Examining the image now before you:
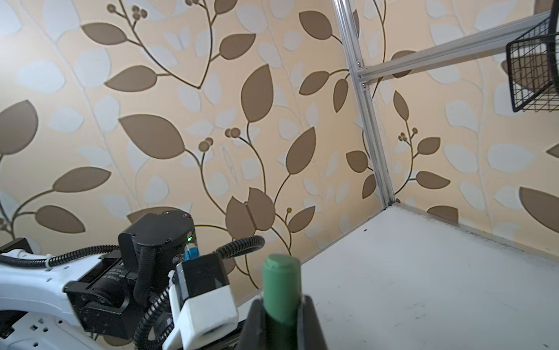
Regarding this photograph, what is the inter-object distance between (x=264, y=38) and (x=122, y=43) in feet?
1.135

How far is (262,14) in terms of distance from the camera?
0.675 metres

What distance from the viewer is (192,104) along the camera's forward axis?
64.4 centimetres

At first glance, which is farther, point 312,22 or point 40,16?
point 312,22

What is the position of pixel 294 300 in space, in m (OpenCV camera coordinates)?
(0.005, 0.038, 0.082)

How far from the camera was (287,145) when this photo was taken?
2.487 feet

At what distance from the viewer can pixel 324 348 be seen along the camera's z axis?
70 mm

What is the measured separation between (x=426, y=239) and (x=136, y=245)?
2.215 feet

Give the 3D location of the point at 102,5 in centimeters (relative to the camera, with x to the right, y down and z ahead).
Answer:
(-38.8, -34.9, 54.4)

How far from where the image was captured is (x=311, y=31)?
73.4 centimetres

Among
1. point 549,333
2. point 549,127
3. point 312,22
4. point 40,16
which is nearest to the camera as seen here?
point 549,333

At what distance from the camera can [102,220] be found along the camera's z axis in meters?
0.611

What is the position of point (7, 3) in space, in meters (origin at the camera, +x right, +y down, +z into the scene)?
(-0.537, -0.315, 0.489)

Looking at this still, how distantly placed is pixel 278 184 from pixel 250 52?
360mm

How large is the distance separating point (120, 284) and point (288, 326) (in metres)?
0.262

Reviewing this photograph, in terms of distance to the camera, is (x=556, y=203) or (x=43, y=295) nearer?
(x=43, y=295)

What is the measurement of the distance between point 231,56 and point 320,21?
0.295 meters

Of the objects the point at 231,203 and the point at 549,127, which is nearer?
the point at 549,127

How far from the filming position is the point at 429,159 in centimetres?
69.8

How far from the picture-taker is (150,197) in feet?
2.108

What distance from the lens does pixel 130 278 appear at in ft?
0.853

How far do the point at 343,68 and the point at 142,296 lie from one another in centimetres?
76.9

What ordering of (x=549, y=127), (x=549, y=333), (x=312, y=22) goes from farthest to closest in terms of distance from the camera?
(x=312, y=22)
(x=549, y=127)
(x=549, y=333)
